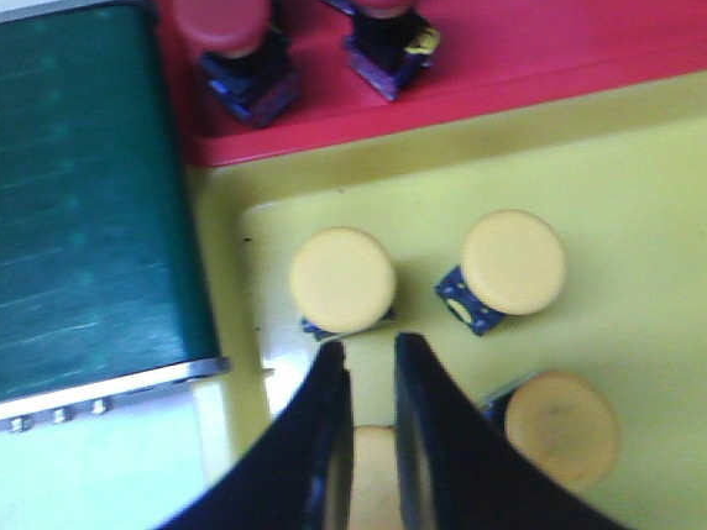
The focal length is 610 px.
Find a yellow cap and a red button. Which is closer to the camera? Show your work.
Yellow cap: at (512, 255), depth ≈ 21.8 cm
Red button: at (220, 5), depth ≈ 24.2 cm
Depths: 21.8 < 24.2
Answer: yellow cap
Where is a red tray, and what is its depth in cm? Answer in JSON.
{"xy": [541, 17], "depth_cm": 33.1}
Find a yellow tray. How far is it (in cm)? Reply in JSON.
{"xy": [647, 174], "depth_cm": 30.8}
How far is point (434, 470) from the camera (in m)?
0.08
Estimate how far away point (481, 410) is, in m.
0.09
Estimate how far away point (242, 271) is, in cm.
29.1
